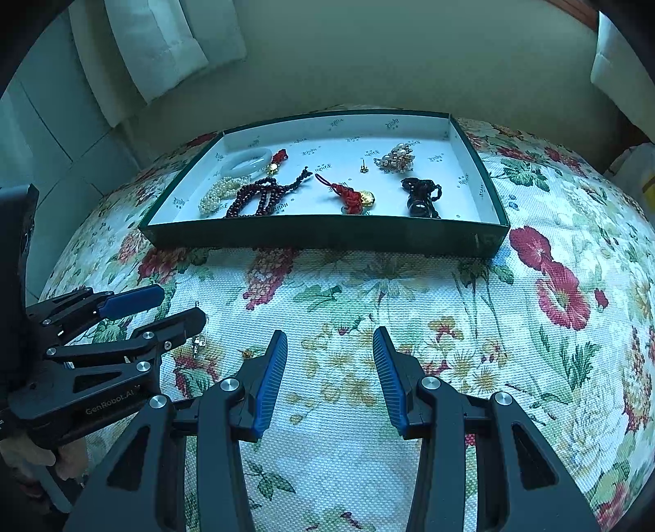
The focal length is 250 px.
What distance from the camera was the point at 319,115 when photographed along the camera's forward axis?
285 mm

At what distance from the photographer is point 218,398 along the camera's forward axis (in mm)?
68

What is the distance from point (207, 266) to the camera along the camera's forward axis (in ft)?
0.654

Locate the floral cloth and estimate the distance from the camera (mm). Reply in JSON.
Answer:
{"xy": [532, 327], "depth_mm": 125}

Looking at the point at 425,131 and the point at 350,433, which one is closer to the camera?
the point at 350,433

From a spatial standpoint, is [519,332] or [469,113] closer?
[519,332]

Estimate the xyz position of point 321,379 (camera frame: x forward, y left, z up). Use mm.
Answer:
(134, 5, -60)

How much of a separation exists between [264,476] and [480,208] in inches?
9.78

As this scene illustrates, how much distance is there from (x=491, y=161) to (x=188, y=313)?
336 mm

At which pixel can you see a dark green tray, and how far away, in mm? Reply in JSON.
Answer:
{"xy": [328, 235], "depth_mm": 173}

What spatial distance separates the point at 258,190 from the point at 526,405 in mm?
287

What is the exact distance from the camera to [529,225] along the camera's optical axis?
0.172 metres

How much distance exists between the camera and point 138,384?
7.4 centimetres

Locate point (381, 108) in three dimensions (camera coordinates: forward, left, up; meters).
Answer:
(0.362, -0.088, 0.289)

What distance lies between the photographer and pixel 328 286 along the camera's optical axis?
6.68 inches

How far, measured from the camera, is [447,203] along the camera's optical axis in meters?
0.198

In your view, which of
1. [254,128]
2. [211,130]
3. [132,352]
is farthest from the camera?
[211,130]

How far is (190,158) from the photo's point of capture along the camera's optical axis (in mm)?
415

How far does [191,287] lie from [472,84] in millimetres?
590
